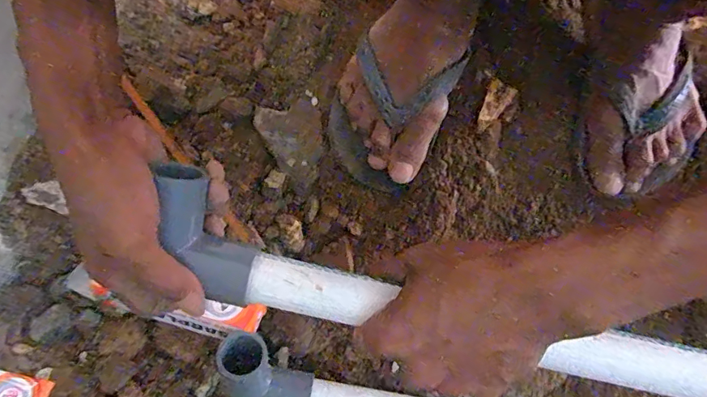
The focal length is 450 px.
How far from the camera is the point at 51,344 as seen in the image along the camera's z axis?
0.390 meters

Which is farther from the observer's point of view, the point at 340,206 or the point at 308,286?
the point at 340,206

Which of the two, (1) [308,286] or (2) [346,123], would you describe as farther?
(2) [346,123]

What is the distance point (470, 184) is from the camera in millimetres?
425

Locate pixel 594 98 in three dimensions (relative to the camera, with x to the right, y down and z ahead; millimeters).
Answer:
(215, -91, 423)

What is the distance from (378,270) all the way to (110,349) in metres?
0.248

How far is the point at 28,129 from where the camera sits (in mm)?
415

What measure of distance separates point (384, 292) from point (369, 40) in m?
0.266

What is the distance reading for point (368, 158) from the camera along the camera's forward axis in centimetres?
42.6

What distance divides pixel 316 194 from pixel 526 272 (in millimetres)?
214

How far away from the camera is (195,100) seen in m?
0.486

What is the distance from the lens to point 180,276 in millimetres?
252

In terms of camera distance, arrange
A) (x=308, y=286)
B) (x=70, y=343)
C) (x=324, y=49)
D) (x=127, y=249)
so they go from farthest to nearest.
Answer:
(x=324, y=49) → (x=70, y=343) → (x=308, y=286) → (x=127, y=249)

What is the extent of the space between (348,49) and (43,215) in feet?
1.115

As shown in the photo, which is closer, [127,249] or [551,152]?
[127,249]

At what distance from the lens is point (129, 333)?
392 millimetres

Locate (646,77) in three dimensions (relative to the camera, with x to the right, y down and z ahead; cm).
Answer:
(25.5, -10.7, 41.4)

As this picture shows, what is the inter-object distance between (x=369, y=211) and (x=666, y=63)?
0.961 ft

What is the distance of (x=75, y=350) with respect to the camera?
393mm

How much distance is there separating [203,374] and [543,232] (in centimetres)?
34.1

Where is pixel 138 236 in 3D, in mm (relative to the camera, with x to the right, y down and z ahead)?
(-114, 20, 233)

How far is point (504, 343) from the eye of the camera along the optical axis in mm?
450

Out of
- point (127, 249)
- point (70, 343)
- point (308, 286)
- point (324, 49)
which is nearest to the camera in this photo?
point (127, 249)
